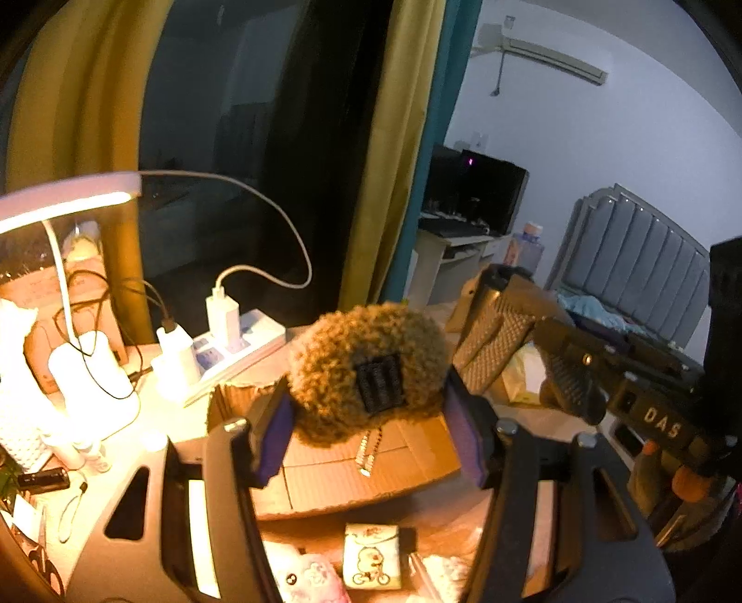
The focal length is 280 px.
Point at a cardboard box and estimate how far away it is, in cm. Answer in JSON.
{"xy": [371, 469], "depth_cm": 25.7}
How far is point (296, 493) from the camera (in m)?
0.217
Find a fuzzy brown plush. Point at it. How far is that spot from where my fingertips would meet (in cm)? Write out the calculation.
Where the fingertips would meet: pixel (368, 374), depth: about 13.1 cm
Fuzzy brown plush: pixel (367, 371), depth: about 9.4 cm
Forward = object depth - fingertip depth = 9.4 - 13.1 = -3.7 cm
Right of the fingertips: about 0.0 cm
Down from the fingertips: about -1.1 cm
Straight-line distance = sqrt(forward^2 + right^2 + down^2) = sqrt((-3.7)^2 + 0.0^2 + (-1.1)^2) = 3.9 cm
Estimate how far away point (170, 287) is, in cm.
54.1
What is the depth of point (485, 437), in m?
0.071
